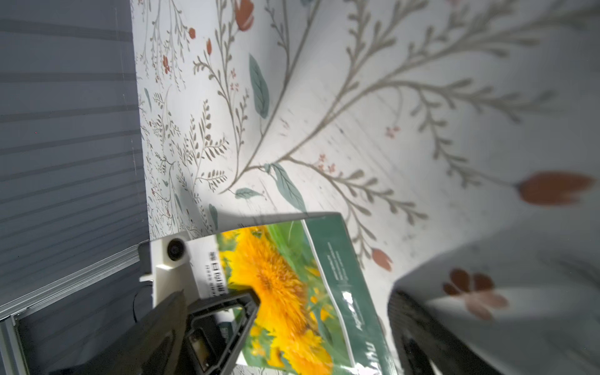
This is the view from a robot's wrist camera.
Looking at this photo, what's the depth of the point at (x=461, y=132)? Roughly 2.5 in.
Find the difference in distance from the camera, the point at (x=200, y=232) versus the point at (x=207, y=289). Roughly 3.5 in.
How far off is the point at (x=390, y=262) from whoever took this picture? Roughly 3.6 in.
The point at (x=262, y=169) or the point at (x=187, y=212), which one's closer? The point at (x=262, y=169).
